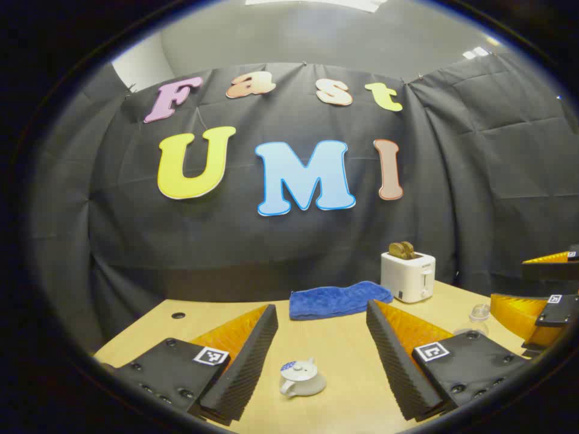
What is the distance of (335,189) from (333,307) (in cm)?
50.3

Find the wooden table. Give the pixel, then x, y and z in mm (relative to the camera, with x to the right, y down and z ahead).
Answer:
(341, 337), at (129, 372, 412)

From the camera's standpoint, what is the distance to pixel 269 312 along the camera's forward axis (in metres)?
0.123

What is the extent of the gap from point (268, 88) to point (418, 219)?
1050 mm

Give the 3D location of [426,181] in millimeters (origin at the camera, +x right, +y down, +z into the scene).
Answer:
(649, -207, 746)

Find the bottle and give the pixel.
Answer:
(476, 319)

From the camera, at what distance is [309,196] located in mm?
735

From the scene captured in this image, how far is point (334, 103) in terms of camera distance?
2.581 feet

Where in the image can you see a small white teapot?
(300,378)

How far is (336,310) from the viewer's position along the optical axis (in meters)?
0.546

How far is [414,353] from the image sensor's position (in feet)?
0.173

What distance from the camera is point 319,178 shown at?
74.3cm

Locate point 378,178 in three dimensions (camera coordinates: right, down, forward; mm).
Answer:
(386, -199, 768)

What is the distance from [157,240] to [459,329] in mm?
1089

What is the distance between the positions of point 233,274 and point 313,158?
0.610 metres

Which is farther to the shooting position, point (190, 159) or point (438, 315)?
point (190, 159)

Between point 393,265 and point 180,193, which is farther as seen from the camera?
point 180,193

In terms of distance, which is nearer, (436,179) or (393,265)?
(393,265)

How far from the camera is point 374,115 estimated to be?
79.3cm

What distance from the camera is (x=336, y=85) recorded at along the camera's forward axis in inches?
31.59
